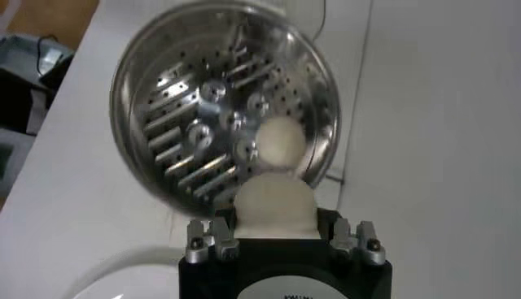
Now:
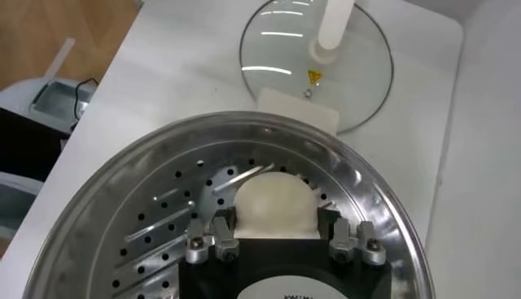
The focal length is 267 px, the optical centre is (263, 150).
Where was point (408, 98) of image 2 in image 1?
[337, 30]
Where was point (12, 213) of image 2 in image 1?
out of view
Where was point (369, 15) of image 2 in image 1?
out of view
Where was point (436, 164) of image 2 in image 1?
[357, 76]
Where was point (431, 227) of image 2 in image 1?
[354, 117]
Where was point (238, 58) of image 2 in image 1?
out of view
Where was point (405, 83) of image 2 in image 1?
[335, 19]
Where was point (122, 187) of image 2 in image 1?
[150, 52]
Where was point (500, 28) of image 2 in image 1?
out of view
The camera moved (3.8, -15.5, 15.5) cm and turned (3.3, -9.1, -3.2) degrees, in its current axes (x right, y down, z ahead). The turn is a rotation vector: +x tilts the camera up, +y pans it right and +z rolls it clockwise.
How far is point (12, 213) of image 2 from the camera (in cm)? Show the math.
In image 1: out of view, so can't triangulate
Estimated depth ≈ 86.1 cm
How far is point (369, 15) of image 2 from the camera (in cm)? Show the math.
In image 1: out of view, so can't triangulate
Estimated depth ≈ 52.0 cm
